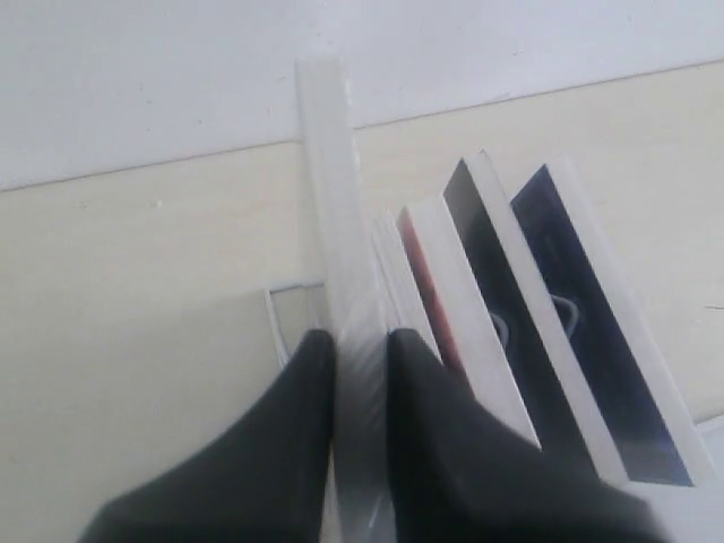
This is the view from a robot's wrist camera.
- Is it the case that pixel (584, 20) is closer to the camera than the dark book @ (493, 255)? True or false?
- False
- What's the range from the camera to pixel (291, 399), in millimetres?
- Pixel (291, 399) sits about 85 mm away.
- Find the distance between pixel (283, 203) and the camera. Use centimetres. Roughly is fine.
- About 46 cm.
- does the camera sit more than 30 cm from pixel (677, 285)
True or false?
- True
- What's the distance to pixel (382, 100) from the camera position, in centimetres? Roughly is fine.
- I'd estimate 47 cm.
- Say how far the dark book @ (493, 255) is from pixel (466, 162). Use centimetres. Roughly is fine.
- I get 5 cm.
